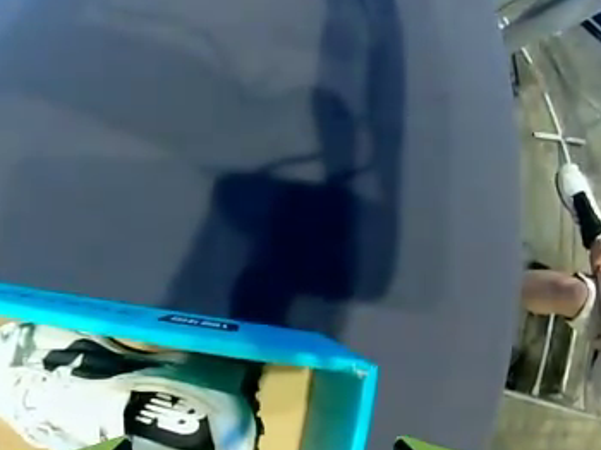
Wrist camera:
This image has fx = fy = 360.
Do you think the surface at column 174, row 231 or the surface at column 158, row 399 is closer to the camera?
Answer: The surface at column 158, row 399.
What is the range offset of the surface at column 502, row 303 behind the surface at column 299, row 363, in millimetres?
Answer: 183 mm.
What's the depth to the surface at column 273, row 78, in millimetres?
Answer: 374 mm.
What's the camera's distance to the surface at column 43, row 176, in millimetres?
Answer: 318 mm.
